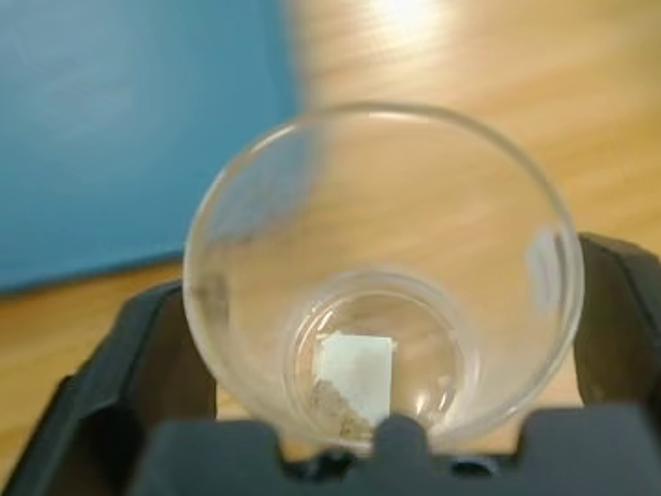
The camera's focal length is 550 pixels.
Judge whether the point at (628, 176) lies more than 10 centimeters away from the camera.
yes

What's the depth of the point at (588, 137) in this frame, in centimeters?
20.8 centimeters

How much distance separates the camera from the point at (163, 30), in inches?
9.3 inches

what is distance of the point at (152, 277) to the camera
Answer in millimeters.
193 millimeters

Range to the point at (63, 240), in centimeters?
19.7 centimeters

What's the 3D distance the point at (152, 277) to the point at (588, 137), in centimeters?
16.9 centimeters

